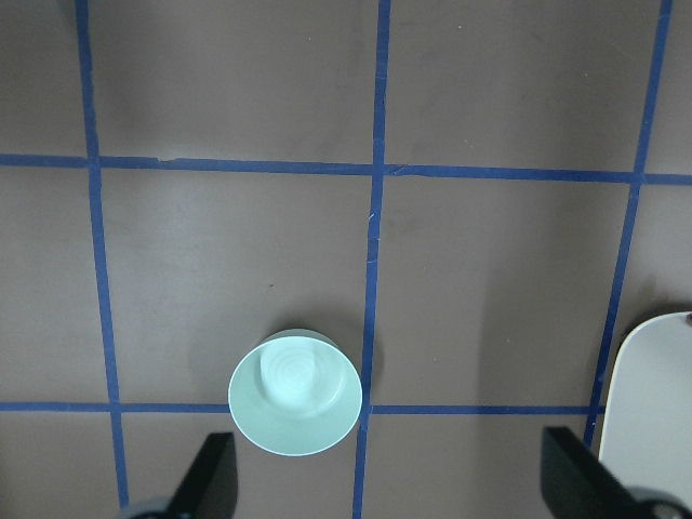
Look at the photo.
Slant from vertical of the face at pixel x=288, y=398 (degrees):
87 degrees
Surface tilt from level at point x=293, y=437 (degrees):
72 degrees
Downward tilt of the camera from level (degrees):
75 degrees
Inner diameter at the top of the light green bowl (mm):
113 mm
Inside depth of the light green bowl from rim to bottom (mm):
42 mm
